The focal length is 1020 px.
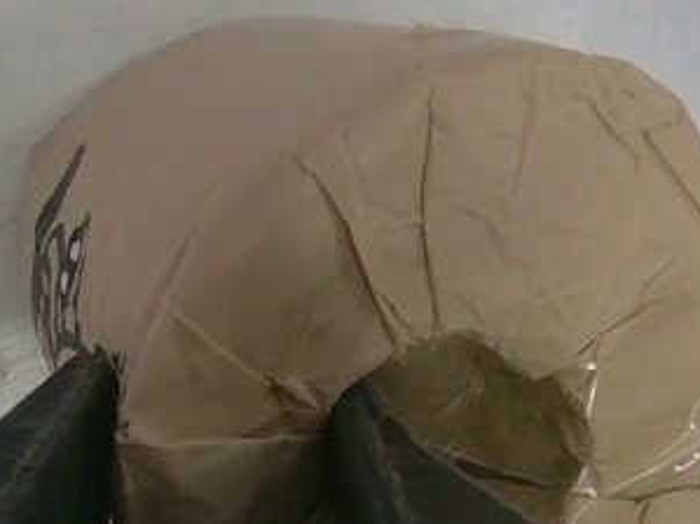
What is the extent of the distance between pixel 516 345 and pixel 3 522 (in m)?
0.07

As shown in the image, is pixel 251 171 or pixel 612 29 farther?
pixel 612 29

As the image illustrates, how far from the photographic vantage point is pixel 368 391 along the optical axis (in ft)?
0.41

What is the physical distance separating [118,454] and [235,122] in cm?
4.8

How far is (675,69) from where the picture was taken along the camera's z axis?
28.4 centimetres

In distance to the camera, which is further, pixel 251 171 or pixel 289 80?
pixel 289 80

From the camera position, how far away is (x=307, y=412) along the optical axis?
126mm

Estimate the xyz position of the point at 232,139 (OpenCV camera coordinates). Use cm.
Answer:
(-1.6, -1.7, 13.6)

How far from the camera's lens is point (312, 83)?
0.14 metres

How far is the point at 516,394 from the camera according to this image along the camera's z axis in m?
0.15

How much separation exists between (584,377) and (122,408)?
6.1 centimetres

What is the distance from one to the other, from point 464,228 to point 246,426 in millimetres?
37

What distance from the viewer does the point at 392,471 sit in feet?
0.33

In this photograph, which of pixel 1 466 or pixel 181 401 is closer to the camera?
pixel 1 466

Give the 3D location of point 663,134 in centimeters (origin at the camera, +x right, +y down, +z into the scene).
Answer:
(4.2, -1.7, 14.1)

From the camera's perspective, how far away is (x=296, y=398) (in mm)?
125

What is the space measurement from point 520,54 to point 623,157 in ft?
0.06

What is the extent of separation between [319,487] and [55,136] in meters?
0.11

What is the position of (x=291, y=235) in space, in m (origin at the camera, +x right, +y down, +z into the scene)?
(-0.007, -0.003, 0.123)

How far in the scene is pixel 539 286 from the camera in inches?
5.24

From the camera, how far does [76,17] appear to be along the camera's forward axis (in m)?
0.21

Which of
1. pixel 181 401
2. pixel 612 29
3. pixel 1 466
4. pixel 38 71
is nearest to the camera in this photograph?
pixel 1 466

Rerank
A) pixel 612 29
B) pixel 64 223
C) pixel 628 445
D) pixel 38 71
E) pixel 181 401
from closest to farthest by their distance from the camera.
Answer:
pixel 181 401
pixel 628 445
pixel 64 223
pixel 38 71
pixel 612 29
